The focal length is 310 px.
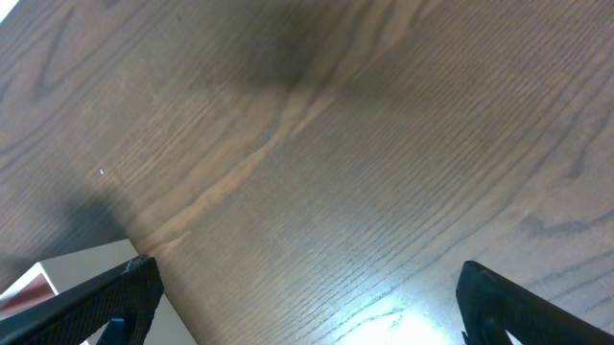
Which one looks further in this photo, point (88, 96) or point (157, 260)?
point (88, 96)

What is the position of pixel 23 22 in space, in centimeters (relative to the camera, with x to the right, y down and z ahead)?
(-33.2, -17.6, 36.6)

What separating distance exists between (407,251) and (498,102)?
0.484 ft

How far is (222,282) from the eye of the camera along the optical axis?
305mm

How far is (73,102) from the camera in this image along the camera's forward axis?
0.35 m

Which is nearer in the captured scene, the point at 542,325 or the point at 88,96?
the point at 542,325

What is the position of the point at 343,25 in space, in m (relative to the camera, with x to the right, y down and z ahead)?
(0.037, -0.135, 0.286)

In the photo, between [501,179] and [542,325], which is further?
[501,179]

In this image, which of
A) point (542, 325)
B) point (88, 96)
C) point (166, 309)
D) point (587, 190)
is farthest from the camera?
point (88, 96)

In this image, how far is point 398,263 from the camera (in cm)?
27.1

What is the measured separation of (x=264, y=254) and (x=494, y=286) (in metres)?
0.24

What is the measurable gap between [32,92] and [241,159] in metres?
0.28

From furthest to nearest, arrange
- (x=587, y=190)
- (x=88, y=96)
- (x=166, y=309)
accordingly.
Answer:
1. (x=88, y=96)
2. (x=166, y=309)
3. (x=587, y=190)

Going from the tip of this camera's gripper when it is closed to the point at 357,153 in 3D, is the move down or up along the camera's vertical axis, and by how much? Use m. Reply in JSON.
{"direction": "up", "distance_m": 0.051}

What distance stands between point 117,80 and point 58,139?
0.10 metres

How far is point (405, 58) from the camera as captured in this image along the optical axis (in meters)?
0.27

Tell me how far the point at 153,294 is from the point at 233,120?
0.756 ft

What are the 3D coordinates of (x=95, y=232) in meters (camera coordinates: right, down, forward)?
(-0.228, 0.067, 0.337)

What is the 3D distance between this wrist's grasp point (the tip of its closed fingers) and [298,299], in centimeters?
21.2

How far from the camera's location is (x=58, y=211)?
1.143ft

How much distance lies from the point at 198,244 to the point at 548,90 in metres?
0.34

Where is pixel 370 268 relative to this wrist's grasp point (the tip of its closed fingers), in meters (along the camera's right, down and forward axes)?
(0.059, 0.052, 0.181)

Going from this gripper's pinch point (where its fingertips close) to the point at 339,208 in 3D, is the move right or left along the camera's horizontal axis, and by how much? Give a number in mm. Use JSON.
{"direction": "right", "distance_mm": 32}

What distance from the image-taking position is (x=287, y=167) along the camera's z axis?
0.966ft

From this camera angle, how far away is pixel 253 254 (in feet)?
0.98

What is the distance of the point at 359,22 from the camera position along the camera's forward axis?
0.28 metres

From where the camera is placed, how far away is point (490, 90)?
0.850ft
